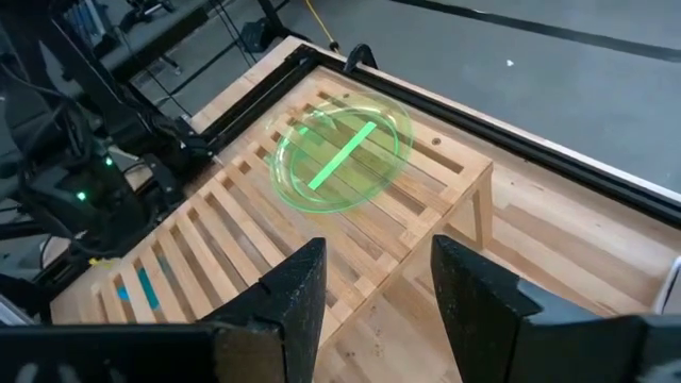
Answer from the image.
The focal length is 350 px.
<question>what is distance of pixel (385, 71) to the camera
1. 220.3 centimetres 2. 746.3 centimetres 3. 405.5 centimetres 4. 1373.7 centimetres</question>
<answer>1</answer>
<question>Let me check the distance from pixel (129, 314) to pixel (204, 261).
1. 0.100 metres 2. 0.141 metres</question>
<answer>1</answer>
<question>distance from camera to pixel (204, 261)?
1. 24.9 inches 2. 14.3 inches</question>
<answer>2</answer>
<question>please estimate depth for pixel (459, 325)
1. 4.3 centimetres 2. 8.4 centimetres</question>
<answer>2</answer>
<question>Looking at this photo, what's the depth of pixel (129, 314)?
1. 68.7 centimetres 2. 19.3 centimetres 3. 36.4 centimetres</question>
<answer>3</answer>
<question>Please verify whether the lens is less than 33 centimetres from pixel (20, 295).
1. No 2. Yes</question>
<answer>1</answer>
